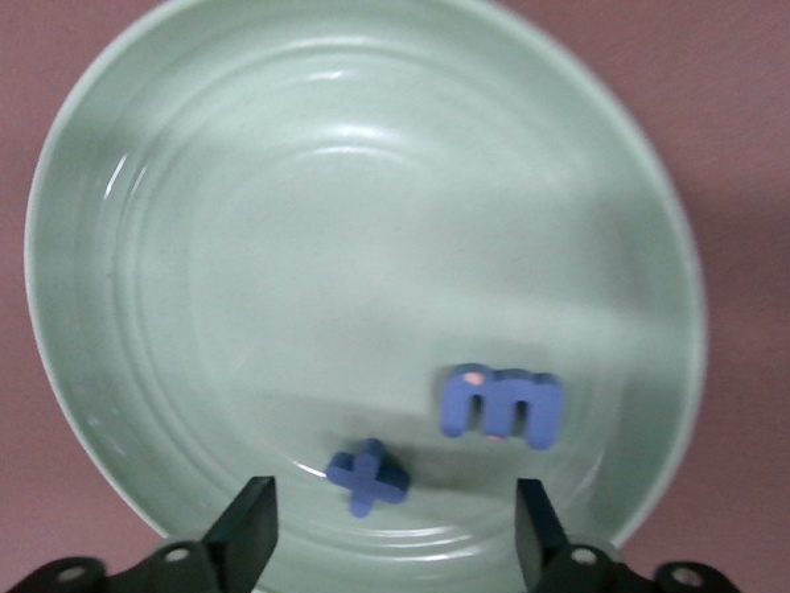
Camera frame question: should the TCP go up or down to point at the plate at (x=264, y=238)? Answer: up
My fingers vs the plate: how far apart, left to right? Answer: left: 4.0cm
